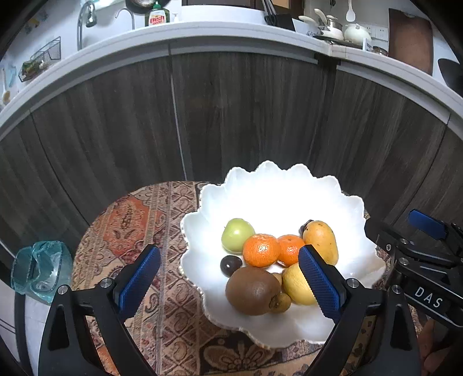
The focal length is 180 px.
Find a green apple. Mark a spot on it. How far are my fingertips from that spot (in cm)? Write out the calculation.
Where the fingertips would meet: pixel (229, 243), depth ~ 13.1 cm
Green apple: pixel (237, 231), depth ~ 22.5 cm
Ahead = object depth - fingertip depth = 22.5 - 13.1 = 9.4 cm
Right of the fingertips ~ 1.0 cm
Down from the fingertips ~ 1.0 cm
Total distance = sqrt(ahead**2 + right**2 + down**2) = sqrt(9.4**2 + 1.0**2 + 1.0**2) = 9.5 cm
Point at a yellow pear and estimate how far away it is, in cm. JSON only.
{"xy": [319, 234], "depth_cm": 21.7}
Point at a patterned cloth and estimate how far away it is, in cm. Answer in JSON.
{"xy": [171, 331], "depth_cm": 16.8}
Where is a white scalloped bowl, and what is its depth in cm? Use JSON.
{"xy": [277, 200], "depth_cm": 30.5}
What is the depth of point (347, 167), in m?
0.433
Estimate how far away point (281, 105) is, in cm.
43.4
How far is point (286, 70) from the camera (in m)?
0.361
